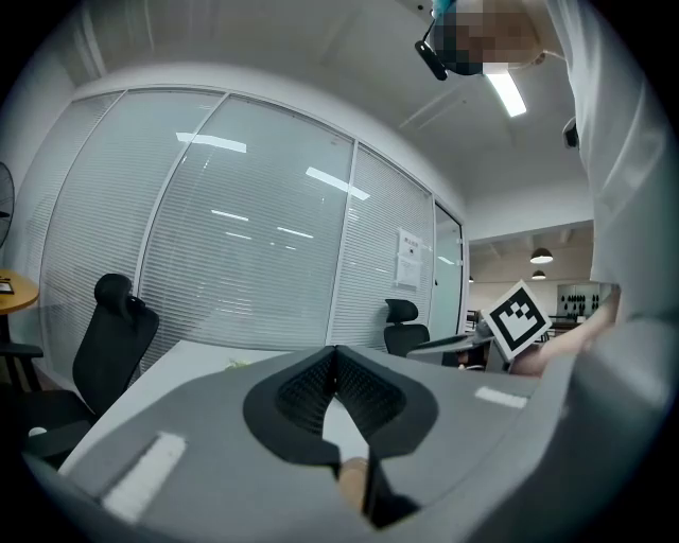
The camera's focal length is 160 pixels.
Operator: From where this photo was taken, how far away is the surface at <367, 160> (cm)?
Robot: 120.0 cm.
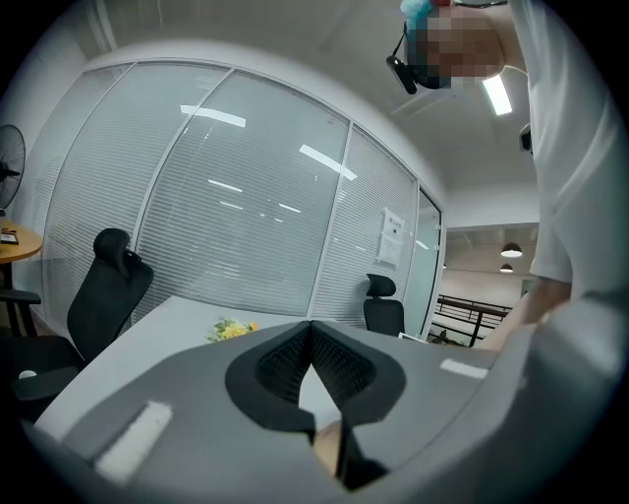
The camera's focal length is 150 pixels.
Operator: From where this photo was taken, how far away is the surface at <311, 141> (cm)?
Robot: 91.3 cm.
